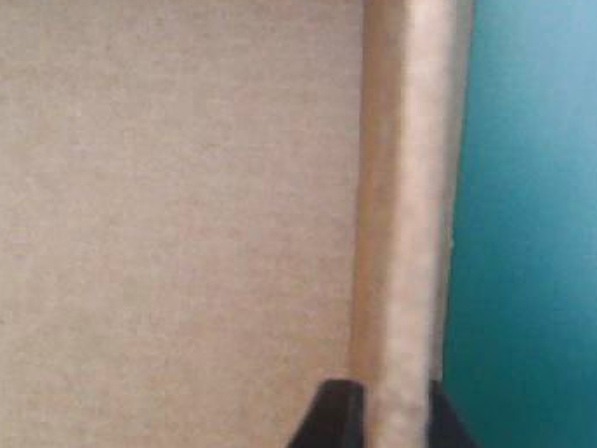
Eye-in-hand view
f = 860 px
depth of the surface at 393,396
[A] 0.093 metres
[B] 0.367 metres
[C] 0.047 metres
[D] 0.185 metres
[A] 0.093 metres
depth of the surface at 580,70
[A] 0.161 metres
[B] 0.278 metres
[A] 0.161 metres
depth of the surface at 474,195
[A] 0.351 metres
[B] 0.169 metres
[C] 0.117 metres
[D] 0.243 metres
[B] 0.169 metres
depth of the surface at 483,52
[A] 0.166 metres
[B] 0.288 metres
[A] 0.166 metres
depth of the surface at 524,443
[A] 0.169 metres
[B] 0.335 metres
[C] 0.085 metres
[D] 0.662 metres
[A] 0.169 metres
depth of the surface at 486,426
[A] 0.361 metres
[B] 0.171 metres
[B] 0.171 metres
